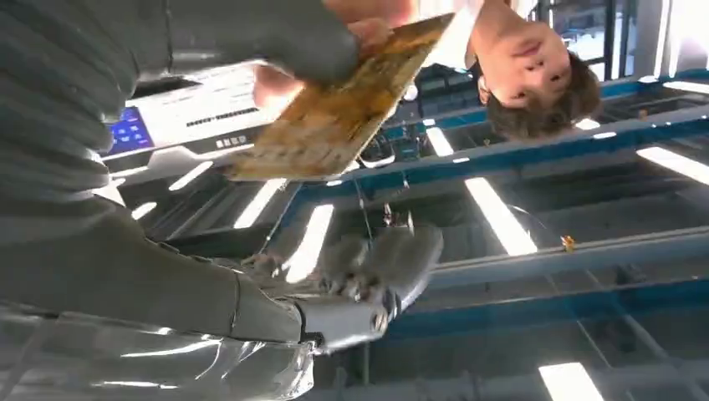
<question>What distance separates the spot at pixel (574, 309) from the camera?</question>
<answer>2.04 m</answer>
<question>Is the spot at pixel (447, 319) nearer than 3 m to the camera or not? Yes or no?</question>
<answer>yes</answer>
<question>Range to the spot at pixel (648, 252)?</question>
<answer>2.07 m</answer>
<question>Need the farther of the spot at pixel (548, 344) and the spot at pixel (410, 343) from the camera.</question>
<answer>the spot at pixel (410, 343)</answer>
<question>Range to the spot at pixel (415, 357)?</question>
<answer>2.26 m</answer>
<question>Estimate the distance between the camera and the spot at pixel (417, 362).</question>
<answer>2.23 m</answer>
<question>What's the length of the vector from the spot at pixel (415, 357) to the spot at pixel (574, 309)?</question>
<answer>0.97 m</answer>
